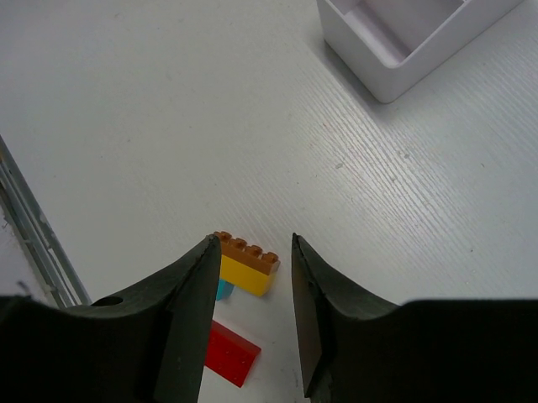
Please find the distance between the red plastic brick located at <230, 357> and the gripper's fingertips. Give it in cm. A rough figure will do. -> 18 cm
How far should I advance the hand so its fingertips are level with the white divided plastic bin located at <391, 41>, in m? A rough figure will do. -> 0.21 m
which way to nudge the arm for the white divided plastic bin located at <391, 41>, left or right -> right
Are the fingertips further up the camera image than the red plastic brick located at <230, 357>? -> yes
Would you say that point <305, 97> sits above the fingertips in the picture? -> yes
